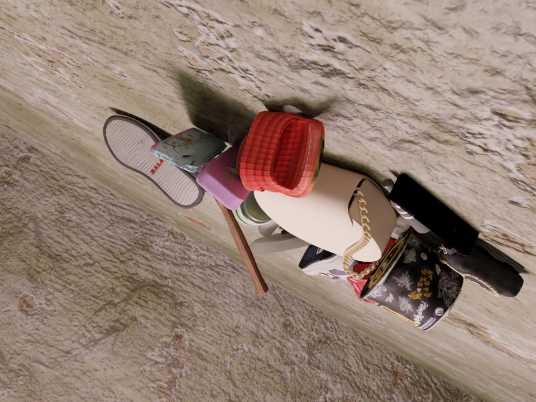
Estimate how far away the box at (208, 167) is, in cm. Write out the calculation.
Opposite edges: (158, 141), (242, 202)
Physical size parallel to the image plane: about 15.9 cm
Size in the image = sqrt((242 - 158)^2 + (202 - 141)^2) = 104 px
Focal length: about 510 px
Depth = focal length * physical size / size in the image = 510 * 15.9 / 104 = 78.0 cm
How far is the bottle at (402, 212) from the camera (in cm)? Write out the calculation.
Opposite edges: (383, 180), (422, 233)
Physical size parallel to the image plane: about 8.6 cm
Size in the image = sqrt((422 - 383)^2 + (233 - 180)^2) = 66 px
Depth = focal length * physical size / size in the image = 510 * 8.6 / 66 = 66.5 cm
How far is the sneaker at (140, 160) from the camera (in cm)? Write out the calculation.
Opposite edges: (104, 122), (203, 196)
Physical size parallel to the image plane: about 26.0 cm
Size in the image = sqrt((203 - 104)^2 + (196 - 122)^2) = 124 px
Depth = focal length * physical size / size in the image = 510 * 26.0 / 124 = 106.9 cm
